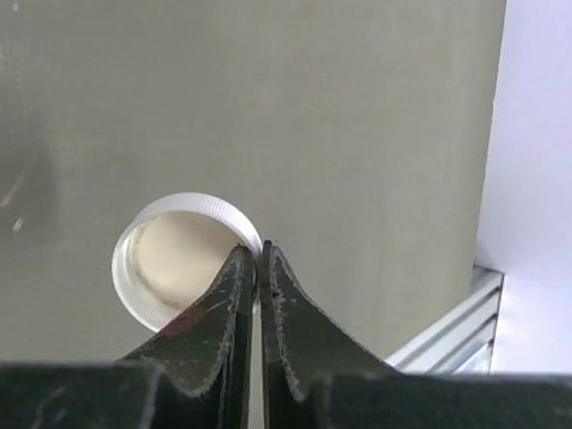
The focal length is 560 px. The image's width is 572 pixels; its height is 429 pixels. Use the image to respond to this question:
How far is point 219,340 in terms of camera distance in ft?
0.28

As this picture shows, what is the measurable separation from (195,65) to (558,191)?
39.4 centimetres

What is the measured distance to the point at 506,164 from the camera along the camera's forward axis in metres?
0.52

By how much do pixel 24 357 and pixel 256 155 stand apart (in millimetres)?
126

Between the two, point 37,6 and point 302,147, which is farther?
point 302,147

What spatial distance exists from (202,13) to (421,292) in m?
0.29

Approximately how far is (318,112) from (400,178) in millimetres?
103

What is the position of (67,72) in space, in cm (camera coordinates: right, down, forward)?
(-7.2, -4.7, 17.7)

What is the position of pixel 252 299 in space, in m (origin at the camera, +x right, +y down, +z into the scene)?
(-0.007, 0.017, 0.111)

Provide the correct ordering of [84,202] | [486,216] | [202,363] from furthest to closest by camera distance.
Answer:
1. [486,216]
2. [84,202]
3. [202,363]

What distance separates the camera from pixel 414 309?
0.43m

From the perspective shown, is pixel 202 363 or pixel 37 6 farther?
pixel 37 6

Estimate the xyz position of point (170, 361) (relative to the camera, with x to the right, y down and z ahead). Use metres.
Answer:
(-0.016, 0.020, 0.076)

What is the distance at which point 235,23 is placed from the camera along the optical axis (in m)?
0.23

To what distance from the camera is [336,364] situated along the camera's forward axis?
7.7 centimetres

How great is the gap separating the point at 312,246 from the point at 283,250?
24 mm

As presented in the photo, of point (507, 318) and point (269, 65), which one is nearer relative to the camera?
point (269, 65)

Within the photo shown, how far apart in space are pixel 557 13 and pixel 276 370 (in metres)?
0.49

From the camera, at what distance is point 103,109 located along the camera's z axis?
19.1cm

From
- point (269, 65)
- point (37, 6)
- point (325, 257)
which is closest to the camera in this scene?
point (37, 6)

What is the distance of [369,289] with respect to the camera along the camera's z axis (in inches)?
14.37

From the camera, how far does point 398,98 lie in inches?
13.33

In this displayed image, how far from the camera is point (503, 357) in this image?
57.4 cm
